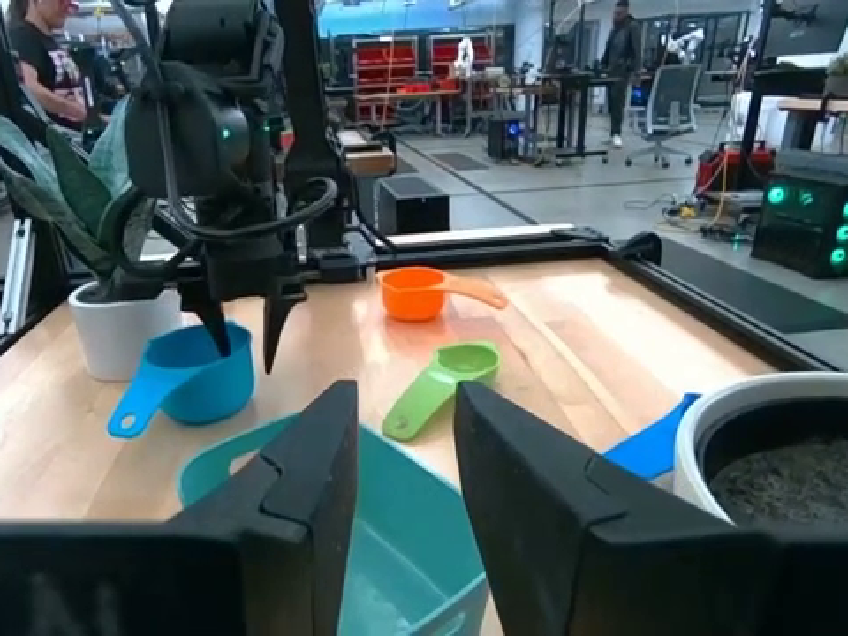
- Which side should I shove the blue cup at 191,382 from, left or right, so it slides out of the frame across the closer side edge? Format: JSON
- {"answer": "right"}
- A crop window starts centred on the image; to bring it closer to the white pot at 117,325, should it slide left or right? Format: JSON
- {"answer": "left"}
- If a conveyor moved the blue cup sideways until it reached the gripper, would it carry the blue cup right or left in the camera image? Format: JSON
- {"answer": "right"}
